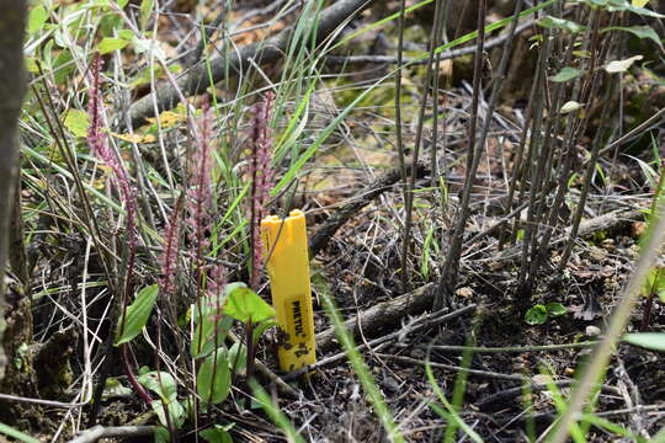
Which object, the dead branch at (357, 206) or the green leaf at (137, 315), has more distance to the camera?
the dead branch
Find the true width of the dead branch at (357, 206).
0.4 inches
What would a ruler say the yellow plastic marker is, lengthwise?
4.0 inches
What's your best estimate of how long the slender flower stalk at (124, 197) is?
8.5 inches
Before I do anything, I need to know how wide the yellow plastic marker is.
1.0 inches
